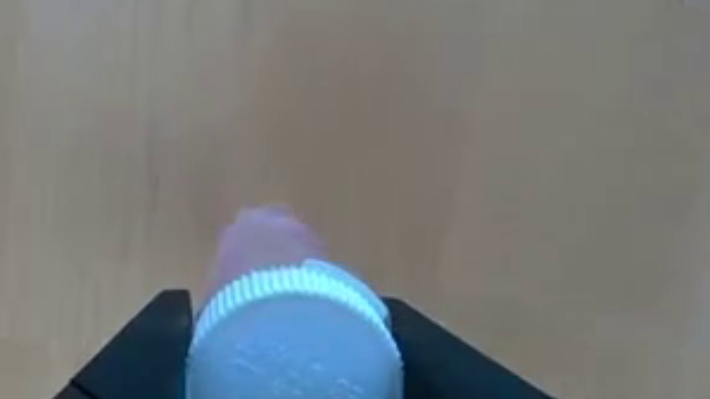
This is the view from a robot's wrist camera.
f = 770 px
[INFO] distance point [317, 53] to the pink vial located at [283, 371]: 8.7cm
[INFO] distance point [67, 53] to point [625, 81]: 11.2cm
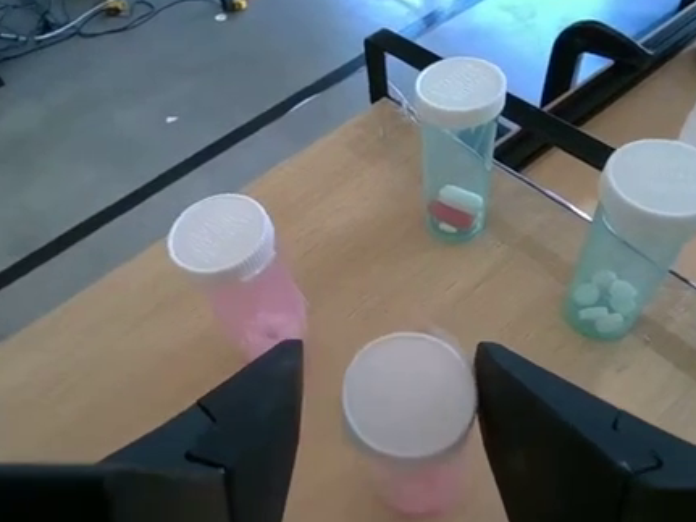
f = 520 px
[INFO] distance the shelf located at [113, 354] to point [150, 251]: 4.8cm
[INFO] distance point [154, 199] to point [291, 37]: 97.8cm
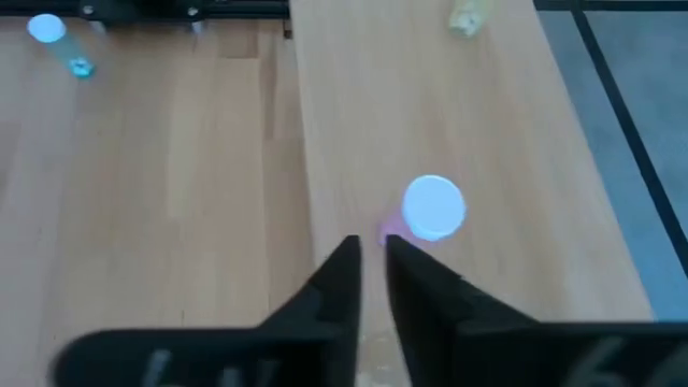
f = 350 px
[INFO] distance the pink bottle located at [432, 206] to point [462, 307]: 8.8cm
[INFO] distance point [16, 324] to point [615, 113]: 197.9cm
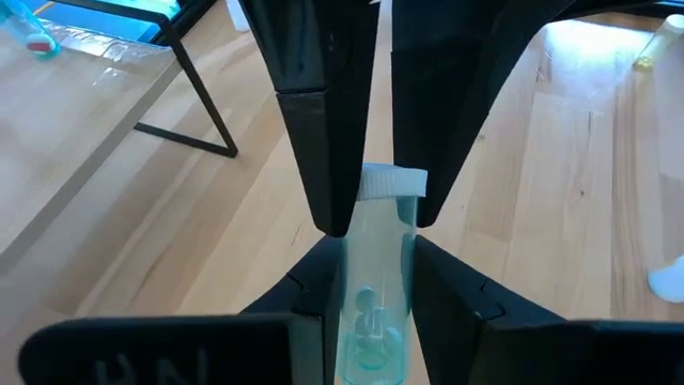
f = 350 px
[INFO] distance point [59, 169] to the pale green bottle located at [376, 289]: 25.6cm
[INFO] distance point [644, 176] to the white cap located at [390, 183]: 43.8cm
